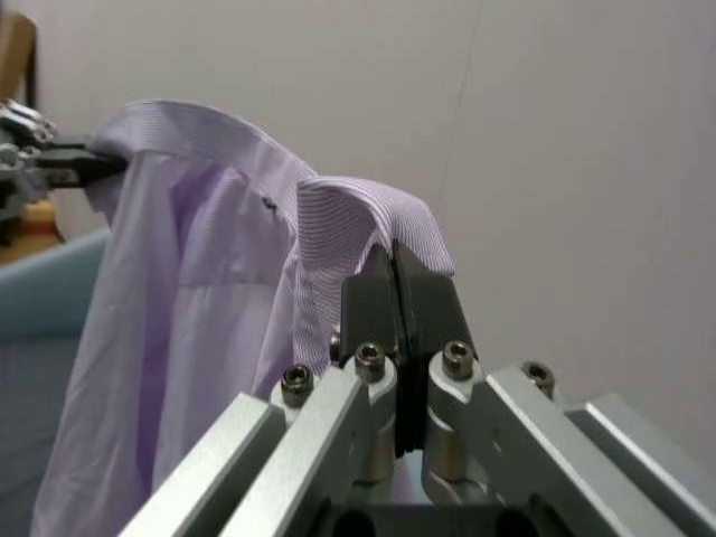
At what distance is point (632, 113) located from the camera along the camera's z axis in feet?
1.554

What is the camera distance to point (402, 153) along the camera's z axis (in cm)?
69.5

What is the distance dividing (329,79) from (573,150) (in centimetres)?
49.8

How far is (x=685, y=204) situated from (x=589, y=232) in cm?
10.3

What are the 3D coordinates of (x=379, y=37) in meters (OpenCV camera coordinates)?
(0.049, -0.343, 0.711)

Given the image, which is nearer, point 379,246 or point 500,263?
point 379,246

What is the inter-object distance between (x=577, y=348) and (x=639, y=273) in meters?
0.111

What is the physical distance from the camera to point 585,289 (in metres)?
0.512

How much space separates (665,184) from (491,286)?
246mm

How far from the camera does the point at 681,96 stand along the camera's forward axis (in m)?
0.445

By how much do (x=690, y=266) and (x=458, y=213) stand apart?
31.0 cm

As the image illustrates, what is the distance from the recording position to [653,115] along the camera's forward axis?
46.1cm

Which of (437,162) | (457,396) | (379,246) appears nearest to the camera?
(457,396)

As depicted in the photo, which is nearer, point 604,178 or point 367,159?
point 604,178

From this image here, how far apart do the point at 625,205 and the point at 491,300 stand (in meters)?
0.213

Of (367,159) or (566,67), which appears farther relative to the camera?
(367,159)

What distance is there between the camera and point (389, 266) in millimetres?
136

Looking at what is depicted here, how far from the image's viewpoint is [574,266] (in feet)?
1.707

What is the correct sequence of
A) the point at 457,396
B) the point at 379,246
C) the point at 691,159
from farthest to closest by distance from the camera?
the point at 691,159 → the point at 379,246 → the point at 457,396

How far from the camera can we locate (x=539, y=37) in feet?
1.777

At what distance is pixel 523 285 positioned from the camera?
57.5cm

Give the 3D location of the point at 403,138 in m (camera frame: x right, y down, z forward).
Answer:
(0.092, -0.189, 0.691)

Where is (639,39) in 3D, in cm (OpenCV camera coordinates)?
(37.1, -22.6, 46.9)
